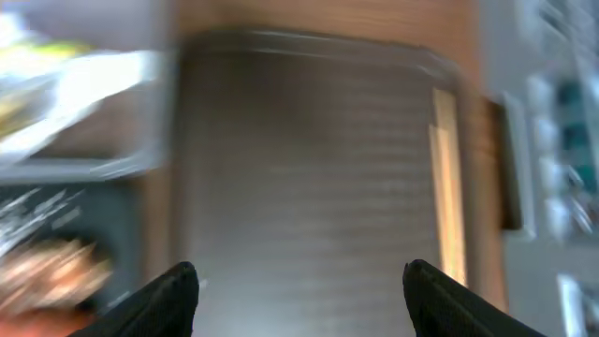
1. For the surface at (x=283, y=258) and the surface at (x=440, y=17), which is farther from the camera?
The surface at (x=440, y=17).
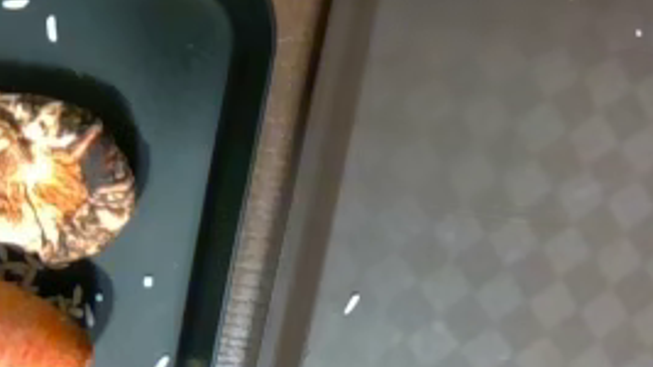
2. For the surface at (x=79, y=363) and the surface at (x=627, y=294), which is farther from the camera?
The surface at (x=627, y=294).
